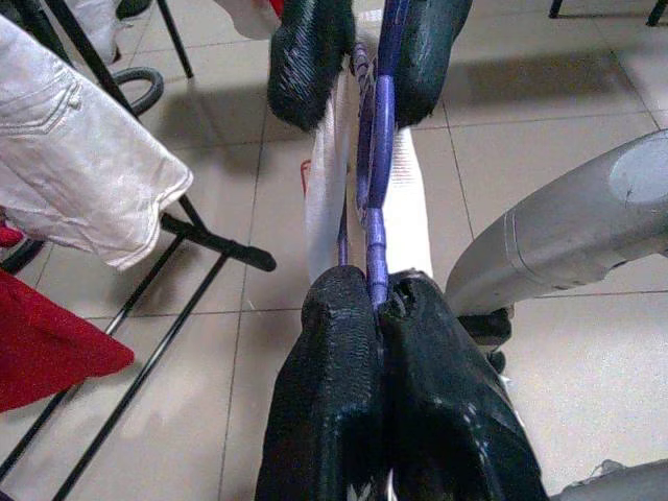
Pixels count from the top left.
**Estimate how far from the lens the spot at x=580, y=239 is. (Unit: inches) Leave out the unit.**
14

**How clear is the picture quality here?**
The image is somewhat grainy, but the main objects are still easy to make out.

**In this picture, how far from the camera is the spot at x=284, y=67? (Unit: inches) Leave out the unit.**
4

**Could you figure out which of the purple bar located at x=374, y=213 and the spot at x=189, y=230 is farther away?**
spot at x=189, y=230

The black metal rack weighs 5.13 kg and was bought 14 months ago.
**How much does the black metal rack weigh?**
5.13 kg

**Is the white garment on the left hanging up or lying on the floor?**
It is hanging up, above the floor.

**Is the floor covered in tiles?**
Yes, light-coloured tiles.

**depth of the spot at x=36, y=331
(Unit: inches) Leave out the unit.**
23

